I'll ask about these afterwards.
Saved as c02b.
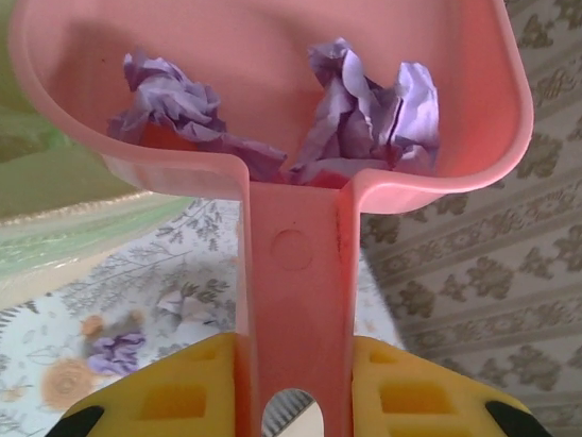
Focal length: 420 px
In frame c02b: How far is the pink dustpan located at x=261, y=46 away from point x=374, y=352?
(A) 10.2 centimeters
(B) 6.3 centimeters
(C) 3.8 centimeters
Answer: A
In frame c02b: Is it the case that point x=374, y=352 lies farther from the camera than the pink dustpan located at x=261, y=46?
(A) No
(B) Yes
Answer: A
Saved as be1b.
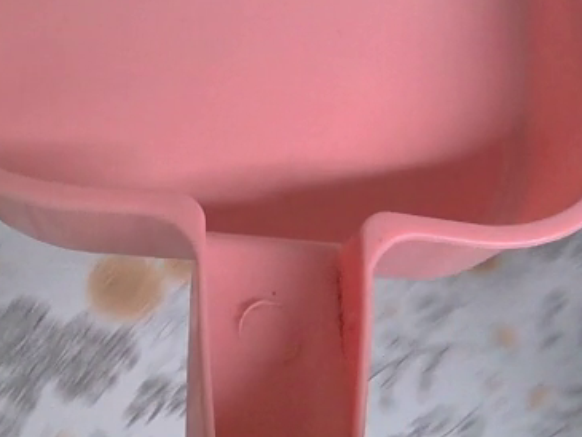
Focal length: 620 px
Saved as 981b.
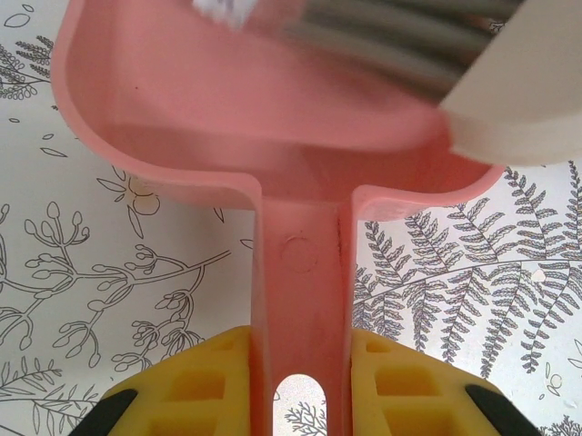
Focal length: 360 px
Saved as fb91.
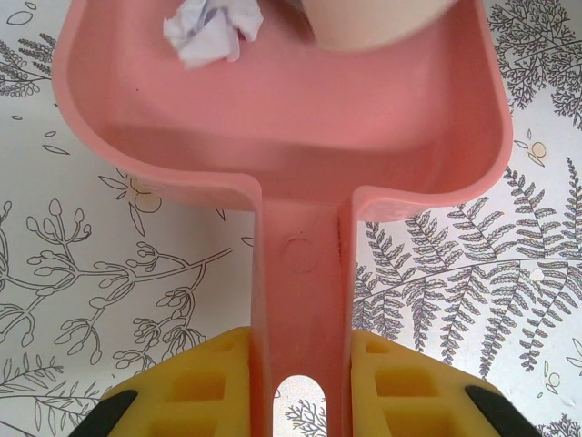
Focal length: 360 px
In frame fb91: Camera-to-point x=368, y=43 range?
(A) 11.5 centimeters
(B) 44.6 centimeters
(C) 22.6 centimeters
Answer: A
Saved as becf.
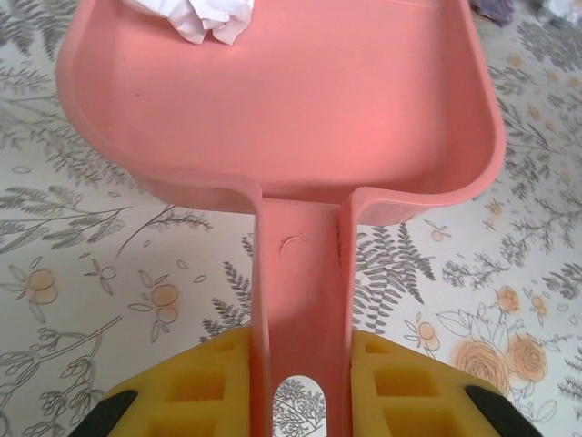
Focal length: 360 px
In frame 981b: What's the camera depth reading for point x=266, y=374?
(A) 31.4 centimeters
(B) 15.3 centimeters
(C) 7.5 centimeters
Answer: C
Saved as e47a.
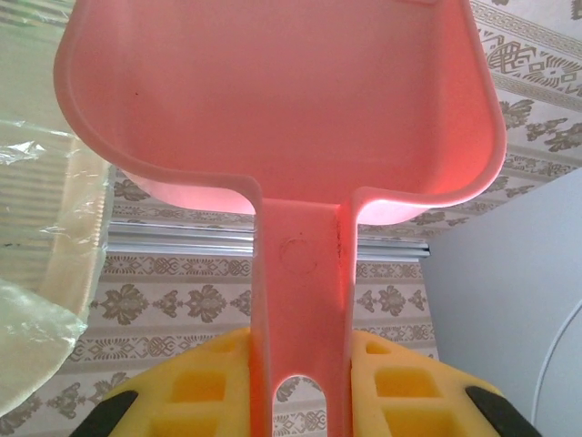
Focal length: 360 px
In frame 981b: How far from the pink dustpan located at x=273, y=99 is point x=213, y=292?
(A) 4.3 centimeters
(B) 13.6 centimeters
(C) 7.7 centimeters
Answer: C
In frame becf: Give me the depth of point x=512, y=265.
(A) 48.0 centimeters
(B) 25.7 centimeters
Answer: B
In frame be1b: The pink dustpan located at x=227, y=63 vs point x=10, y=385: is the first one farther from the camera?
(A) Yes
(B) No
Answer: B
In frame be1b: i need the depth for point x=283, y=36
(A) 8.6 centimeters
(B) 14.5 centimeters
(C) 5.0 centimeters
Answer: B
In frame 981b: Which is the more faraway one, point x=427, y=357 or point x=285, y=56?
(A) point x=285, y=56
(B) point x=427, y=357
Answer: A
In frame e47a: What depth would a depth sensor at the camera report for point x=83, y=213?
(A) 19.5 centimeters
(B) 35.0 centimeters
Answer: A
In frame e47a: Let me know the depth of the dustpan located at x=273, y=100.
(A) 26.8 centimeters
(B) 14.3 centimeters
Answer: B
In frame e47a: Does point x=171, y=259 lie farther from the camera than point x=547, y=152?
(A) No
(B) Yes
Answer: B
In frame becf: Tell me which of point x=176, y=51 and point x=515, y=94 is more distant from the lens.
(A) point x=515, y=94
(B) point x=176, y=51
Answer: A
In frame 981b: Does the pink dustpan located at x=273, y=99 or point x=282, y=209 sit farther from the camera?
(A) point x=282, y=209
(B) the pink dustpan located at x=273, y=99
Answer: B
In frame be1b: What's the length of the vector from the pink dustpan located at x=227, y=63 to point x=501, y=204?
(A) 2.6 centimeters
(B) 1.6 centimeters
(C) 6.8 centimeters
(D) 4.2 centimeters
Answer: C
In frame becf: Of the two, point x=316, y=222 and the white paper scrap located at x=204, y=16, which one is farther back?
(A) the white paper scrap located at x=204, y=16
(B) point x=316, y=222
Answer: A
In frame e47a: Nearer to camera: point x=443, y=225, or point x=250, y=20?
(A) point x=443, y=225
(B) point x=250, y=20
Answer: B
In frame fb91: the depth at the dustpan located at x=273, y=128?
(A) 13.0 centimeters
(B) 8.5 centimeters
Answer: A
